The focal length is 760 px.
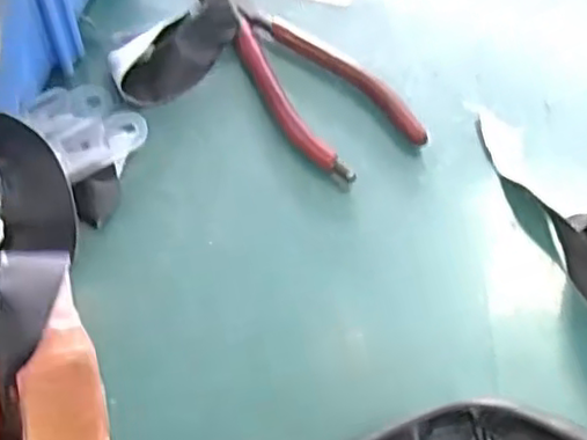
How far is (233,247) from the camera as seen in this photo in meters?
0.352

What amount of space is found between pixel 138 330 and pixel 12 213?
7.9cm

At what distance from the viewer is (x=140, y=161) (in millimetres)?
368

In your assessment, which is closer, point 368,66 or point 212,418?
point 212,418

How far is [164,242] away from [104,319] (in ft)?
0.153

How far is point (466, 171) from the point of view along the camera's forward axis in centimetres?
37.8

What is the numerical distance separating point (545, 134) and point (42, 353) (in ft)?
0.959

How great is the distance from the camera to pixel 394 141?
1.260 feet

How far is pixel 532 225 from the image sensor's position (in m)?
0.366

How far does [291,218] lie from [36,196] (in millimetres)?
118

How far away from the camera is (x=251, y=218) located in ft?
1.181

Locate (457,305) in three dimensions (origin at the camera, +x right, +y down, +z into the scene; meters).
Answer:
(0.073, 0.038, 0.348)

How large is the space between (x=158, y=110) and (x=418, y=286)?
155 mm

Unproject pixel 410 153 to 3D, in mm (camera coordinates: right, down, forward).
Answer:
(58, -33, 382)

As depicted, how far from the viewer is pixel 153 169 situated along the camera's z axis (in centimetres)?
36.8

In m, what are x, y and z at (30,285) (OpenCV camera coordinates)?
(-0.065, 0.016, 0.186)

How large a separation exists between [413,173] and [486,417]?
138 mm

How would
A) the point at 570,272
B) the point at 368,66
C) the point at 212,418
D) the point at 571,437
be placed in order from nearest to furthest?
1. the point at 571,437
2. the point at 212,418
3. the point at 570,272
4. the point at 368,66

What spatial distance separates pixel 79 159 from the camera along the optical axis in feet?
1.164

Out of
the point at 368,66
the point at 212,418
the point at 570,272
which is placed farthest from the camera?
the point at 368,66

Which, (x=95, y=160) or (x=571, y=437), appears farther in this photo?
(x=95, y=160)

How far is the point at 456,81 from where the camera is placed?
1.323 feet

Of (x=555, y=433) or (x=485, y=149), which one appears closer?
(x=555, y=433)
